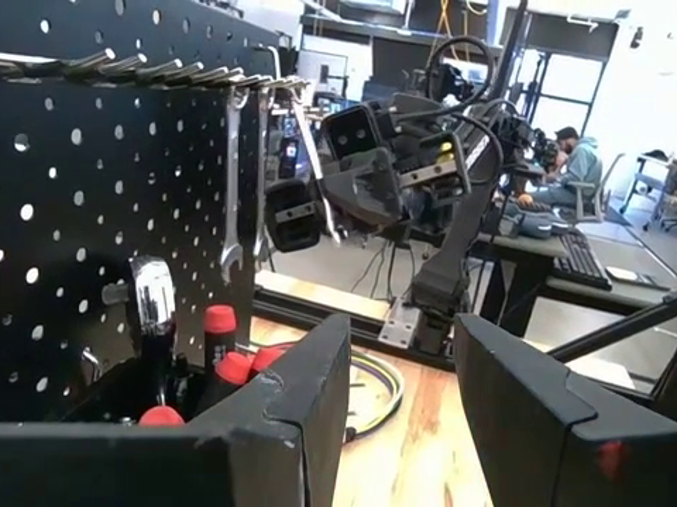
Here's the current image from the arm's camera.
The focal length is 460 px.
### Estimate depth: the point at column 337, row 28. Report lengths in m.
Around 5.21 meters.

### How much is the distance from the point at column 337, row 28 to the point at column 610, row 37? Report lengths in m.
Around 2.83 meters.

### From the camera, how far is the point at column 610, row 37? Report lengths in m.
Around 4.23 meters.

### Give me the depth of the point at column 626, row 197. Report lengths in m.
Around 4.59 meters.

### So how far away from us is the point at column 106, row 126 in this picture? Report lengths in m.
Around 0.21 meters.

